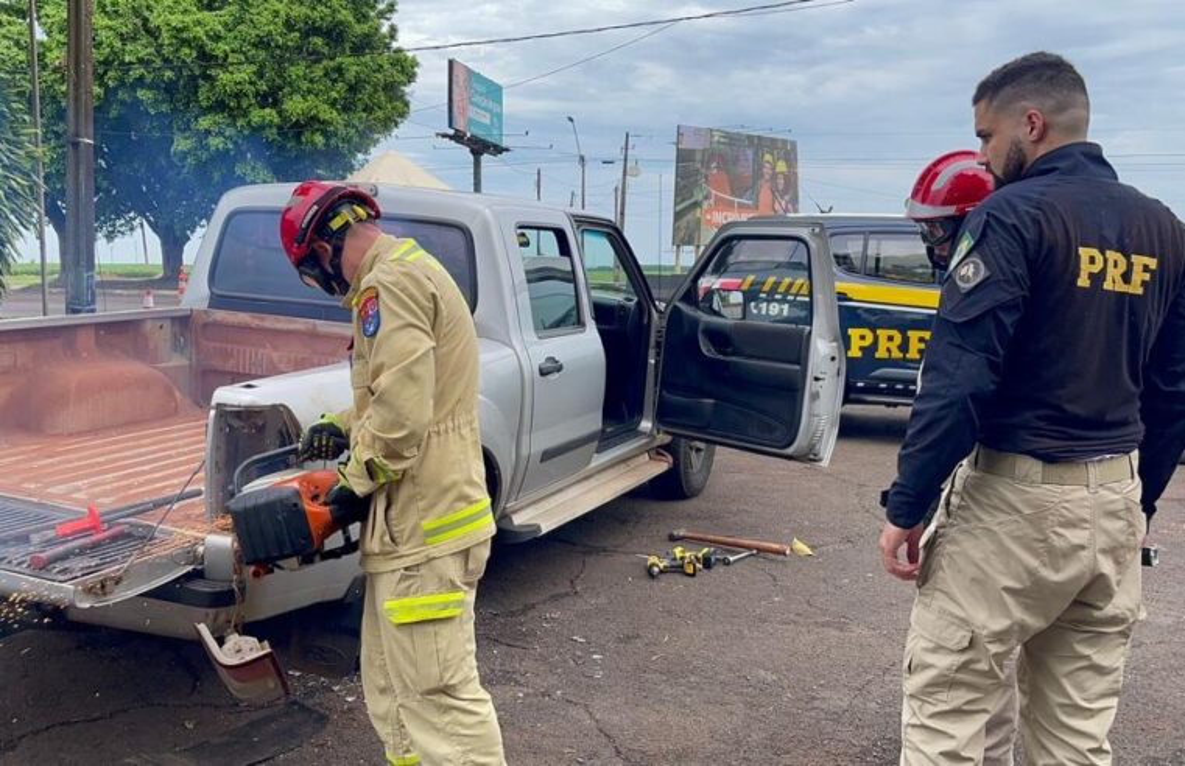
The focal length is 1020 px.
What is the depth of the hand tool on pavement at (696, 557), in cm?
546.5
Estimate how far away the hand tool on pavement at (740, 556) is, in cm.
565.6
